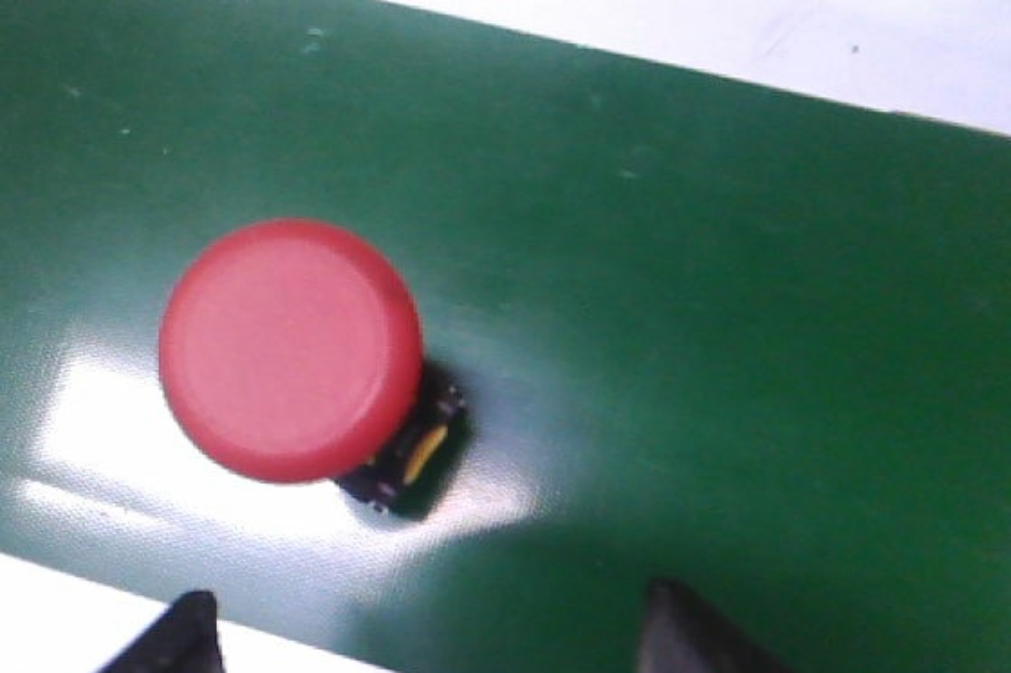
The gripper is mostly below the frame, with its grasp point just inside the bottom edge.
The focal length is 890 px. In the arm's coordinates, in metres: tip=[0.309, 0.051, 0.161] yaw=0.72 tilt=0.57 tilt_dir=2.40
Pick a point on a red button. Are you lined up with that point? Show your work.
Red button: at (291, 332)
Spot straight below the gripper: (475, 633)
Error right in the picture ≈ -0.020 m
Error up in the picture ≈ 0.043 m
Picture right, in the arm's axes = (cos(yaw), sin(yaw)) = (cos(0.72), sin(0.72)) = (0.752, 0.659)
Picture up, in the arm's axes = (-sin(yaw), cos(yaw)) = (-0.659, 0.752)
Move = error right * picture right + error up * picture up = -0.020 * (0.752, 0.659) + 0.043 * (-0.659, 0.752) = (-0.043, 0.019) m
Goal = tip + move = (0.309, 0.051) + (-0.043, 0.019) = (0.266, 0.070) m
Distance to move = sqrt((-0.043)^2 + 0.019^2) = 0.047 m
Lined up (within 0.02 m)? 0.047 >= 0.02, so no
